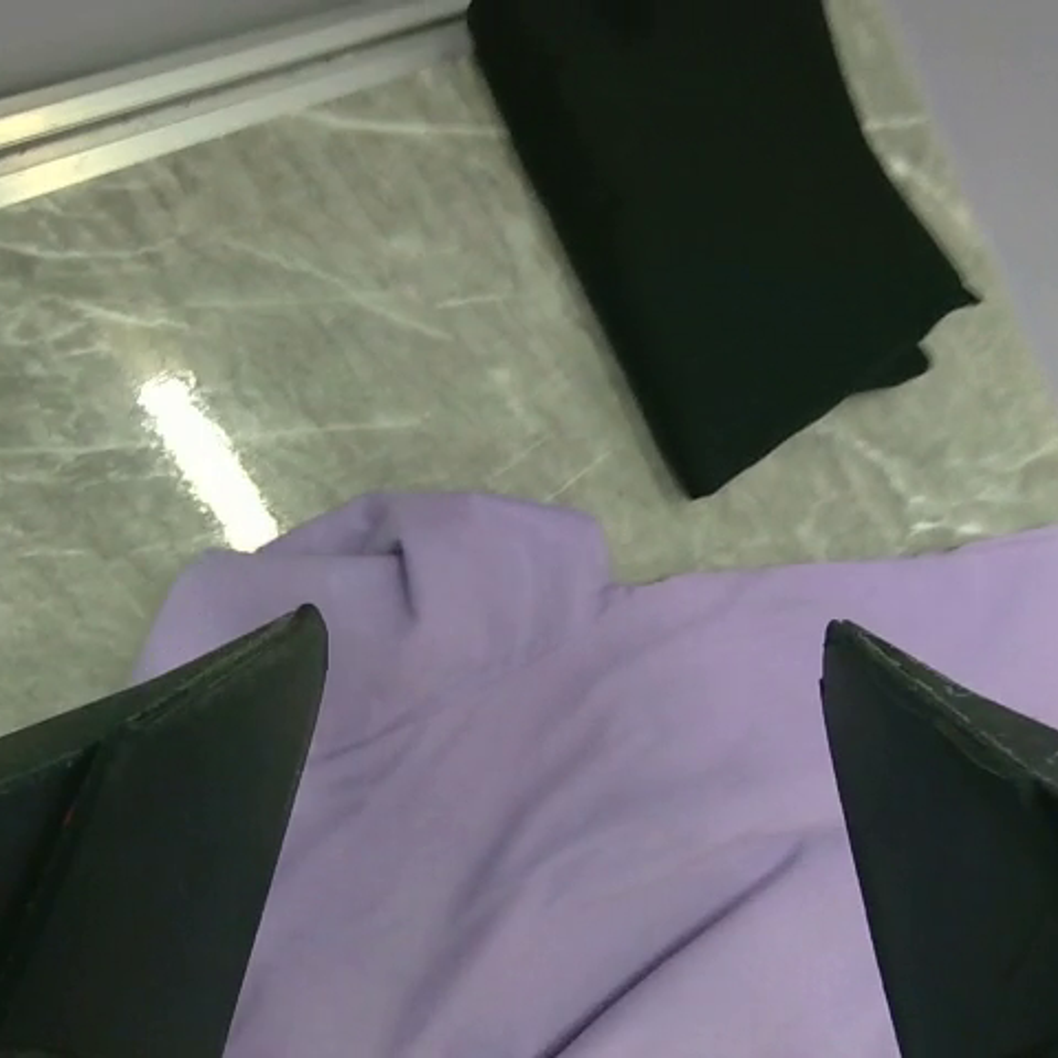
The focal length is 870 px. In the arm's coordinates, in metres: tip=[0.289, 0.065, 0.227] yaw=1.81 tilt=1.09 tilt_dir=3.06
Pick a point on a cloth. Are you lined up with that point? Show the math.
Cloth: pixel (763, 281)
Going straight down, the gripper lands at: (298, 633)
Error right in the image ≈ 0.194 m
Error up in the image ≈ 0.171 m
Image right, in the arm's axes = (cos(yaw), sin(yaw)) = (cos(1.81), sin(1.81)) = (-0.237, 0.972)
Image up, in the arm's axes = (-sin(yaw), cos(yaw)) = (-0.972, -0.237)
Move = error right × image right + error up × image up = 0.194 × (-0.237, 0.972) + 0.171 × (-0.972, -0.237) = (-0.212, 0.148) m
Goal = tip + move = (0.289, 0.065) + (-0.212, 0.148) = (0.077, 0.213) m
Length of the move = √((-0.212)² + 0.148²) = 0.259 m
Lined up (within 0.02 m)? 0.259 ≥ 0.02, so no
